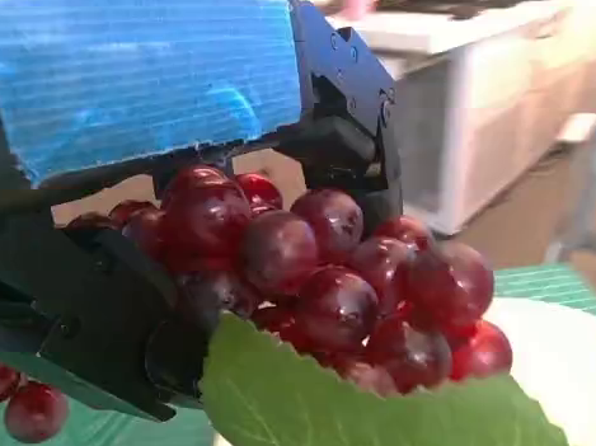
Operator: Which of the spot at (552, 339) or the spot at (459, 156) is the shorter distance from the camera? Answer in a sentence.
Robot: The spot at (552, 339) is the nearer one.
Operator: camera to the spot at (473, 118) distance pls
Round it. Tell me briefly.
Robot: Roughly 1.8 m from the viewpoint.
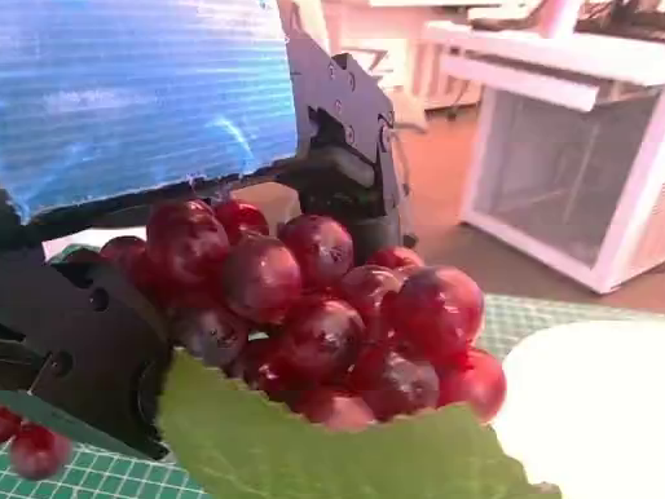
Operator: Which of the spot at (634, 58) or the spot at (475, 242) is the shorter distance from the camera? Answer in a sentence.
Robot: The spot at (634, 58) is the nearer one.
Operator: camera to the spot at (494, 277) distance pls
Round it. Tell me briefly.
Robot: Roughly 1.9 m from the viewpoint.
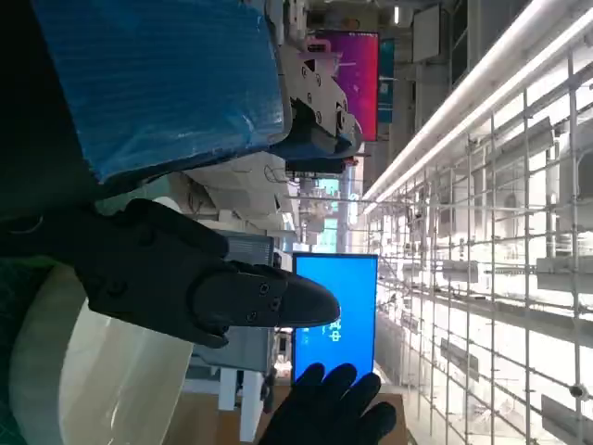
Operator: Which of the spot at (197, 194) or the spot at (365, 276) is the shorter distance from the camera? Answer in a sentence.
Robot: The spot at (365, 276) is the nearer one.
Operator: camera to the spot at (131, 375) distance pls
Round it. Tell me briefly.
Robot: Roughly 0.4 m from the viewpoint.
